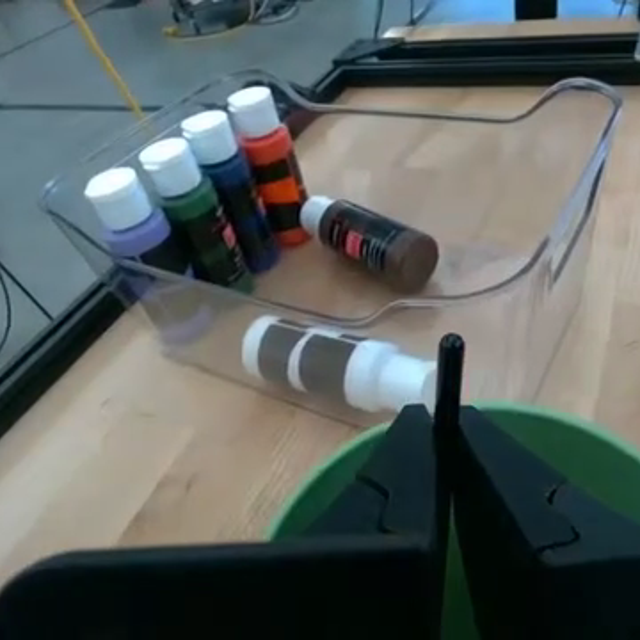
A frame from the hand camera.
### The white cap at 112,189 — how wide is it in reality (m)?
0.025

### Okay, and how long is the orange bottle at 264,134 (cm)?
10.1

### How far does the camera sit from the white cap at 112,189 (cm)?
28.3

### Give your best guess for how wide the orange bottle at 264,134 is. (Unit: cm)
2.9

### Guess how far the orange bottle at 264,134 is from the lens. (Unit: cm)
34.5

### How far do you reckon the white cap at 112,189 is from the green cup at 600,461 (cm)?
26.2

